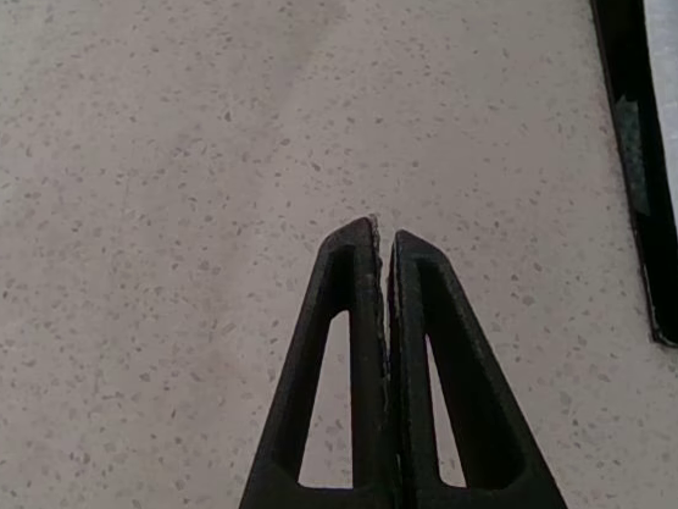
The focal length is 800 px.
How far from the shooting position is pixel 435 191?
33.8 cm

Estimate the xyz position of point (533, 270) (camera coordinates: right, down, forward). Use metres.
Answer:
(0.077, 0.007, 0.320)

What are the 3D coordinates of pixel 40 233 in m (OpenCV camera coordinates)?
(-0.124, -0.009, 0.322)

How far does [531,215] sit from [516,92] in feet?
0.222

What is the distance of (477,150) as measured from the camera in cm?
35.0

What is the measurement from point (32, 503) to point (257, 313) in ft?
0.348

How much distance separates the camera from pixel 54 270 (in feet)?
1.027

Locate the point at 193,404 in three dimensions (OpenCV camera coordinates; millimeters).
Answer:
(-54, 55, 286)

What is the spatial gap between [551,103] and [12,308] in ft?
0.816

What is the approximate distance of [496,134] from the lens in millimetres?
355

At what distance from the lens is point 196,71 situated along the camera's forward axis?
0.371 metres

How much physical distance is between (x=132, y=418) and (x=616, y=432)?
0.175 m

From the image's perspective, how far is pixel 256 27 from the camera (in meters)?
0.387

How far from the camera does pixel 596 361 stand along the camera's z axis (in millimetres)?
300

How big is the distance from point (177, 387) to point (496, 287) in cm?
13.0

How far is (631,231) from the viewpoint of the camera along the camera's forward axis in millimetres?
332

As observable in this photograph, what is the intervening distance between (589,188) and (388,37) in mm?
120

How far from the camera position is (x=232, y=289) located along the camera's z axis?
31.1 centimetres
